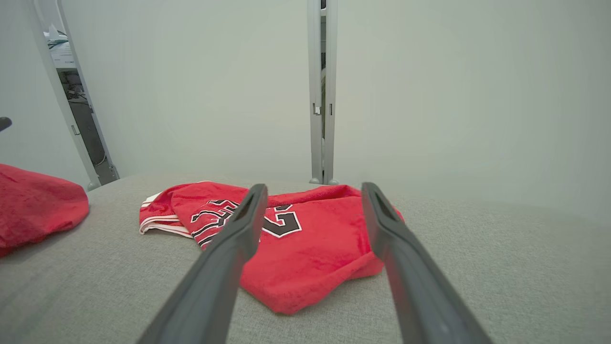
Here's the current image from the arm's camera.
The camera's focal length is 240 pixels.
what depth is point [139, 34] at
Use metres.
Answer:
0.816 m.
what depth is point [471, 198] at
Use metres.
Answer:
0.726 m.
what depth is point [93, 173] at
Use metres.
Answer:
0.882 m.
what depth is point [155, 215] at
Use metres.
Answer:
0.378 m.
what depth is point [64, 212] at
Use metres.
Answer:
0.384 m.
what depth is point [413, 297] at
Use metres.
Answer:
0.060 m.
